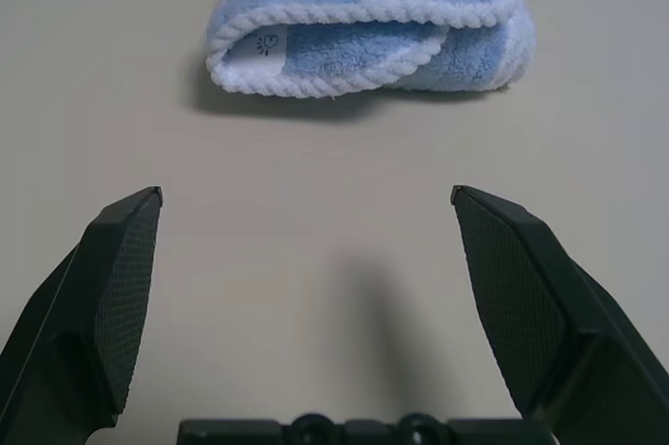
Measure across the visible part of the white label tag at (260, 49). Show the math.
True span ≈ 2.0 cm
Edge pixels: (232, 47), (285, 51)
Span in the image = √((285 − 232)² + (51 − 47)²) = 53 px
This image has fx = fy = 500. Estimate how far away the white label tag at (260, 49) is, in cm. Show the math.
Distance = focal length × true span ÷ span in the image = 500 × 2.0 ÷ 53 = 18.9 cm
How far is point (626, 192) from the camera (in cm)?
17.9
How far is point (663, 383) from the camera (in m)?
0.067
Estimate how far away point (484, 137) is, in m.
0.199
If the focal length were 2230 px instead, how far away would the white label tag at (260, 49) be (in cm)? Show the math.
Distance = focal length × true span ÷ span in the image = 2230 × 2.0 ÷ 53 = 84.2 cm
